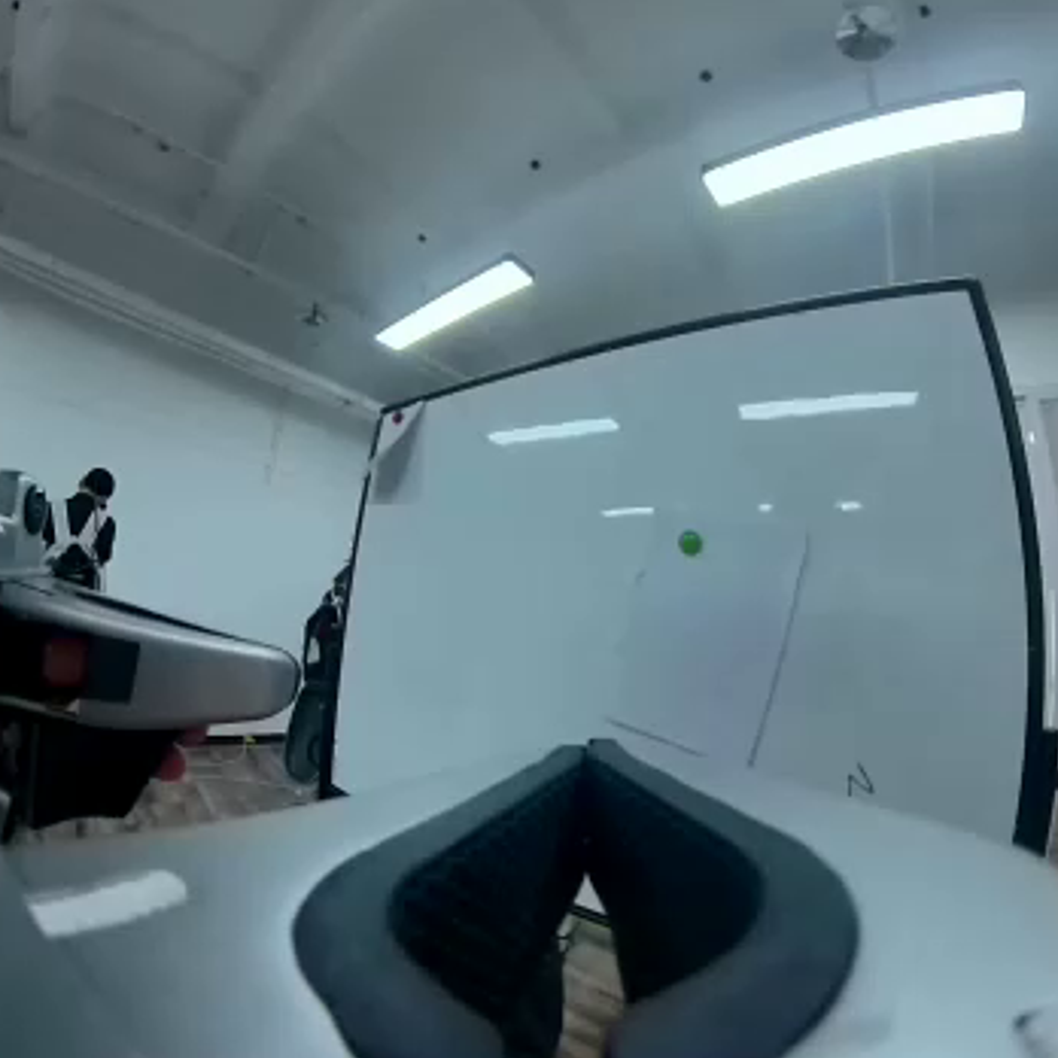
<question>the paper at (712,606) broader than 81 millimetres</question>
<answer>yes</answer>
<question>The length of the paper at (712,606) is what?</question>
<answer>295 millimetres</answer>
<question>What distance is the paper at (712,606) from the camera at?</question>
<answer>563 millimetres</answer>
